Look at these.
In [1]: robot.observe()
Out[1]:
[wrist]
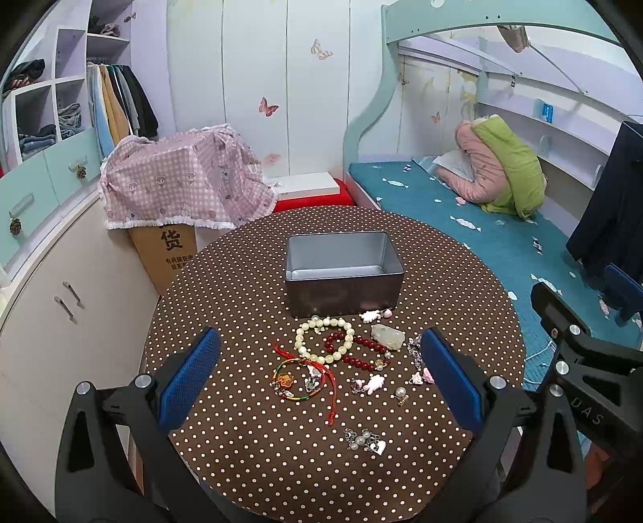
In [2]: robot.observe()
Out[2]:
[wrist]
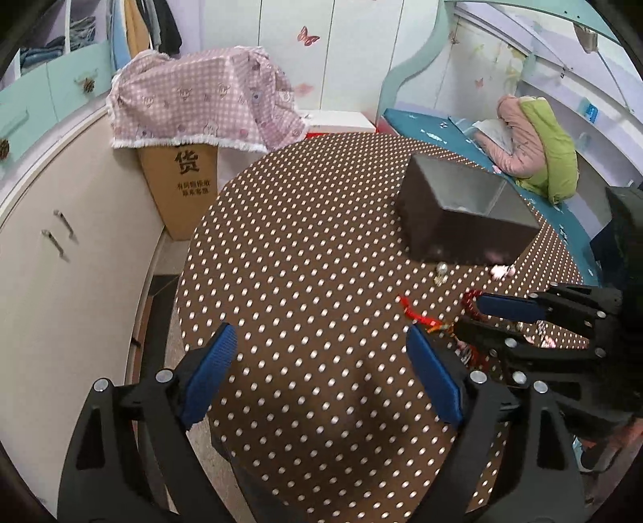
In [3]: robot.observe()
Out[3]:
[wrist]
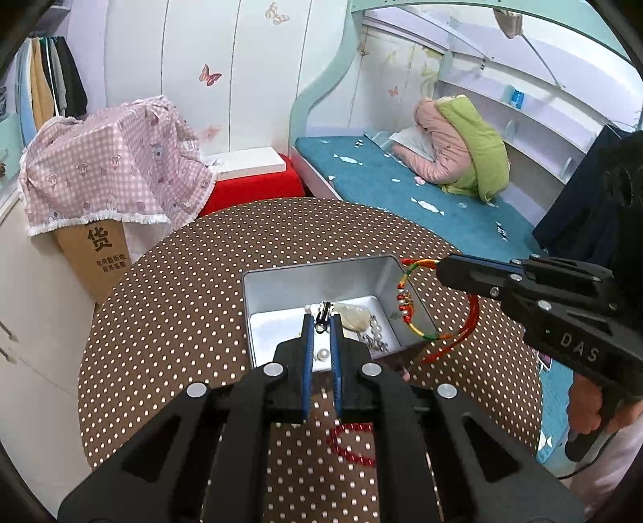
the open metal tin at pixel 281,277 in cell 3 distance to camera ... 0.21m
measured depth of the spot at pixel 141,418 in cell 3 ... 0.14m
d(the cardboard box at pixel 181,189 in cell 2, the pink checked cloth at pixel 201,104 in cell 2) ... 0.39m
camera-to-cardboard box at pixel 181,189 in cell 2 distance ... 0.88m
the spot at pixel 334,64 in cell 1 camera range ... 1.19m
